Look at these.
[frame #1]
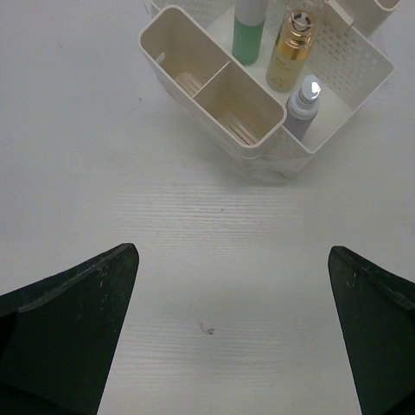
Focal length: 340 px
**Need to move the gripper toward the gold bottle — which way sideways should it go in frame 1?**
right

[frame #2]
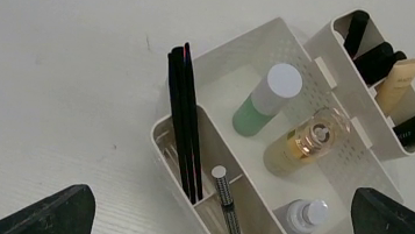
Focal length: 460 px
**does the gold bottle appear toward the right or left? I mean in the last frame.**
right

